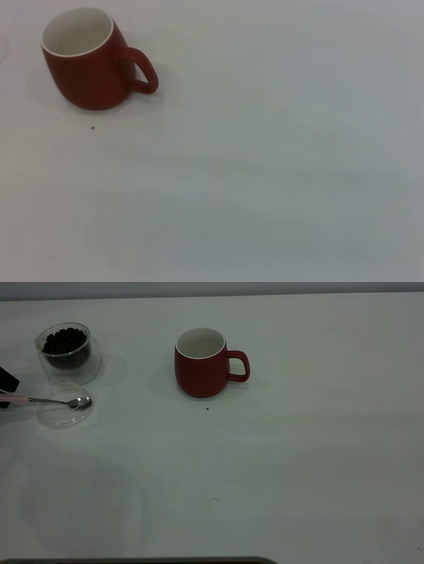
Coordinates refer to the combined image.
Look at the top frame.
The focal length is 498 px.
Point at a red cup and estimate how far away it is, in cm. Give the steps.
Position in the image: (86, 63)
Edge pixels: (51, 74), (126, 45)
Size in pixels = √((126 - 51)² + (74 - 45)²) = 80 px
Physical size ≈ 9.3 cm
Depth = focal length × physical size / size in pixels = 498 × 9.3 / 80 = 57.9 cm
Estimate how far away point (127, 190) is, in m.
0.551
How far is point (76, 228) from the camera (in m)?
0.529
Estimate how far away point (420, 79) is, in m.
0.613
